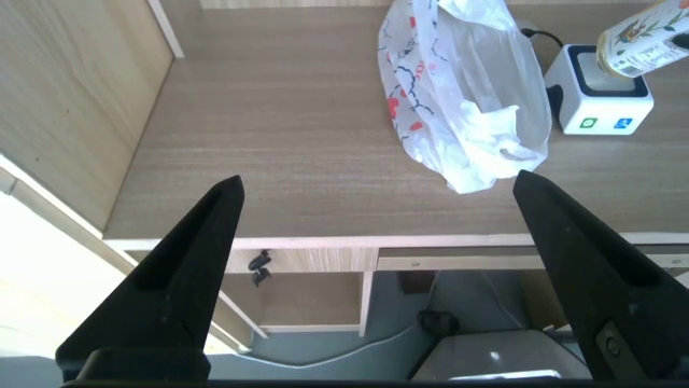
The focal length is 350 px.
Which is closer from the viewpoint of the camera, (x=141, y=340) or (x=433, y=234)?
(x=141, y=340)

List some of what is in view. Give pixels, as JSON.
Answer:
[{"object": "bag", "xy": [463, 97]}]

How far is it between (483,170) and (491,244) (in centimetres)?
8.9

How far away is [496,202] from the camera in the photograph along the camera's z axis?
43.0 centimetres

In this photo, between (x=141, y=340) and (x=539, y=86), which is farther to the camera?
(x=539, y=86)

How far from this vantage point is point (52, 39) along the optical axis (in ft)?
1.115

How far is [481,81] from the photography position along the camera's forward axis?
0.533 metres

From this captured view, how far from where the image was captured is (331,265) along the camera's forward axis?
20.31 inches

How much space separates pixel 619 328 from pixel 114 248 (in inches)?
18.85

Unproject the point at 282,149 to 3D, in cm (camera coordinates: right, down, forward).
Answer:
(-8.3, -7.2, 47.3)

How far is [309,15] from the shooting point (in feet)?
2.130

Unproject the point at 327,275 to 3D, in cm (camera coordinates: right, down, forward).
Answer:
(-4.8, 20.4, 100.8)

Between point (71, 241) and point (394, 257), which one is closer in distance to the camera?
point (71, 241)

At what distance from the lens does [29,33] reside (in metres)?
0.315

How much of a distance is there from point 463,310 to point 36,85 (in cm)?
106.9

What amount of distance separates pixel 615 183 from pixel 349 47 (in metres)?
0.435

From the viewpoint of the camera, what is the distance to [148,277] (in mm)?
83

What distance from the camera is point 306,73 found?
0.558 meters
